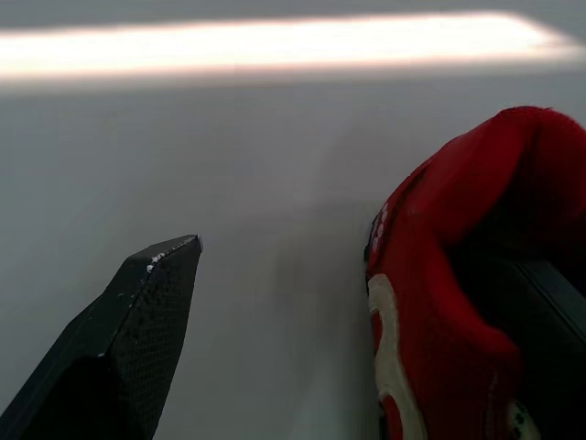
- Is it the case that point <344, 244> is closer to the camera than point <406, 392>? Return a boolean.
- False
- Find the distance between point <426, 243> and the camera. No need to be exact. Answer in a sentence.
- I'd estimate 74 mm.
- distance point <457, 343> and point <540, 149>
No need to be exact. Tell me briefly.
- Roughly 40 mm in a straight line.
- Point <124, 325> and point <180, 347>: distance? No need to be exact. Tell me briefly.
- Somewhere around 23 mm.
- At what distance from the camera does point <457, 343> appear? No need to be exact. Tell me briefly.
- About 62 mm from the camera.
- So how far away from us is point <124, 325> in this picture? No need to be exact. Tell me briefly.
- Roughly 60 mm.
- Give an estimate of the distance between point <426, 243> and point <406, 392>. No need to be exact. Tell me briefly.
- Roughly 33 mm in a straight line.
